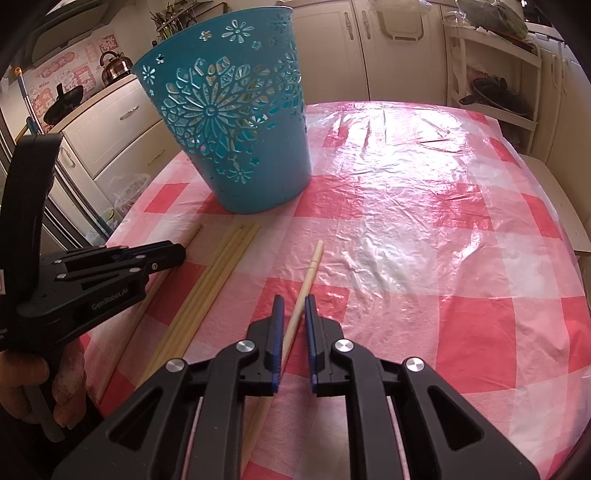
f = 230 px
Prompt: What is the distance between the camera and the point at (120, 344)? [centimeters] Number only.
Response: 13.6

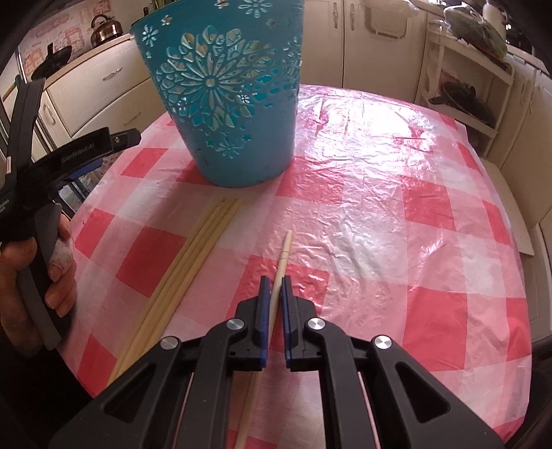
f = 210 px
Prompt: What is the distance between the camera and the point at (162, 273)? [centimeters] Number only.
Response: 14.1

